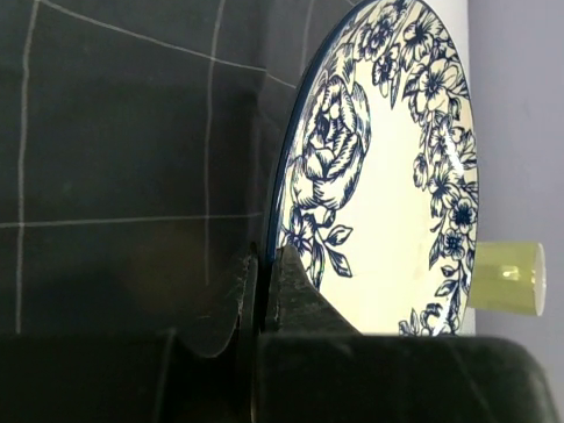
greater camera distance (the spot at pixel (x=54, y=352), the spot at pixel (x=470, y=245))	spot at pixel (x=470, y=245)
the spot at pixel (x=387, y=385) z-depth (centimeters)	3.1
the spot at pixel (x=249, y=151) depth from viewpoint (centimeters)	28.0
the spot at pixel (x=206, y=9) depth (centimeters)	24.6
